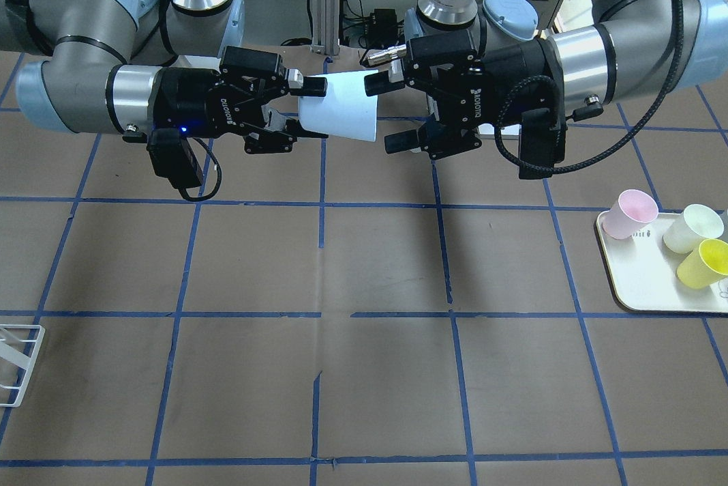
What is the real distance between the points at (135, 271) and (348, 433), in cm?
48.2
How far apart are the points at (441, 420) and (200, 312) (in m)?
0.45
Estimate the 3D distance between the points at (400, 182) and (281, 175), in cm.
25.0
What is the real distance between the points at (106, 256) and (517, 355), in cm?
77.3
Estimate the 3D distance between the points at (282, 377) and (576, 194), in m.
0.71
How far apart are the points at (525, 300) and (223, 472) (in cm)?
59.2
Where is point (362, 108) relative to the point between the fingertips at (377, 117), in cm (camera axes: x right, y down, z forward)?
-1.6, -1.0, 0.4
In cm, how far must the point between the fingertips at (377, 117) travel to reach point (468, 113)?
9.3
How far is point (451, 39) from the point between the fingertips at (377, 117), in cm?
10.8
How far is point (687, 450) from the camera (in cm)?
76.7
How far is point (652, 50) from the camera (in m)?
0.41
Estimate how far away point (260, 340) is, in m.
0.83
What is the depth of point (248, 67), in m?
0.47
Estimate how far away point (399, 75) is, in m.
0.44
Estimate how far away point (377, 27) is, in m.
2.26
